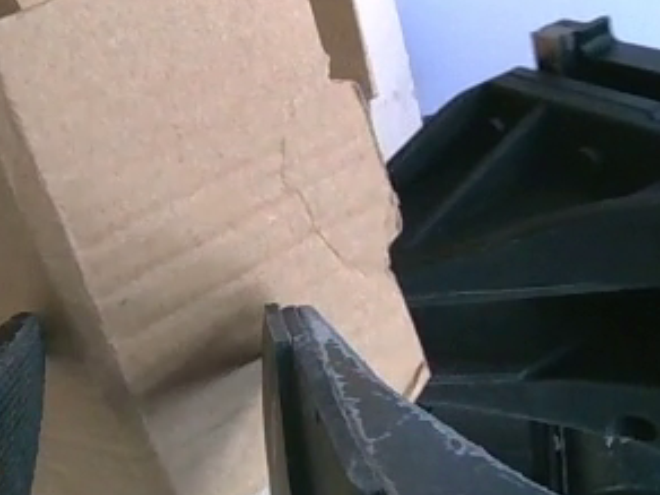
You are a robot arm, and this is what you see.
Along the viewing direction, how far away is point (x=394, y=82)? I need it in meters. Approx. 0.604 m
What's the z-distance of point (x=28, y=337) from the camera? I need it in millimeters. Approx. 125 mm
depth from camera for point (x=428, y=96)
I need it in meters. Approx. 0.722 m
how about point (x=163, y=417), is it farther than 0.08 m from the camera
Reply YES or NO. YES
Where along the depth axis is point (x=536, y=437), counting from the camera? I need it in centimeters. Approx. 46.3 cm
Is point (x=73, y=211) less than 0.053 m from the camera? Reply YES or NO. NO
